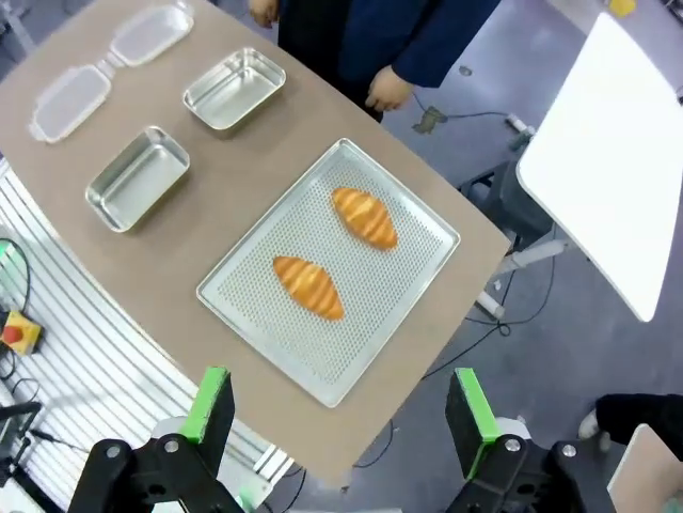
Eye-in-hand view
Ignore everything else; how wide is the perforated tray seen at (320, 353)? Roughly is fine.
About 41 cm.
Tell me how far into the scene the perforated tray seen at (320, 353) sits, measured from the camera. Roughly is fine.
About 64 cm.
